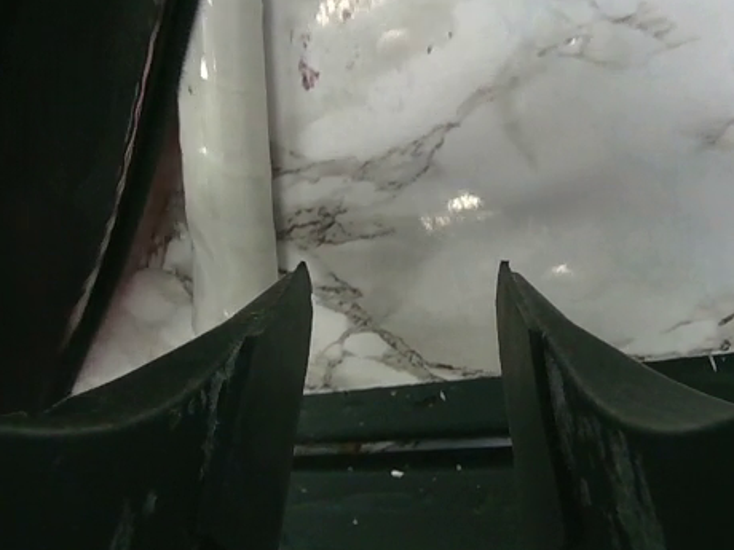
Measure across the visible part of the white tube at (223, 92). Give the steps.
Actual size ≈ 2.4 cm
Edges: (179, 95), (265, 91)
Size in the image = √((265 - 179)² + (95 - 91)²) = 86 px
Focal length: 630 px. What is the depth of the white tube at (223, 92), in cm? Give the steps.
Depth = focal length · actual size / size in the image = 630 · 2.4 / 86 = 17.6 cm
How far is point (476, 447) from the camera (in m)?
0.223
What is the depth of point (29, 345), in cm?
20.5
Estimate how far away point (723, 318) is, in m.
0.169
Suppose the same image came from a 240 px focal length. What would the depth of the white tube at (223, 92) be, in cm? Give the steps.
Depth = focal length · actual size / size in the image = 240 · 2.4 / 86 = 6.7 cm
